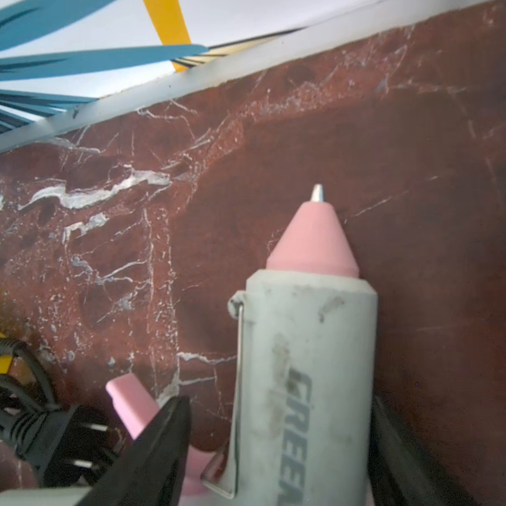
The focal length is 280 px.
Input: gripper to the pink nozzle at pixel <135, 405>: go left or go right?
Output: left
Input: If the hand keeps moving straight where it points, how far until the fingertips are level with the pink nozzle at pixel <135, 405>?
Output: 0.007 metres
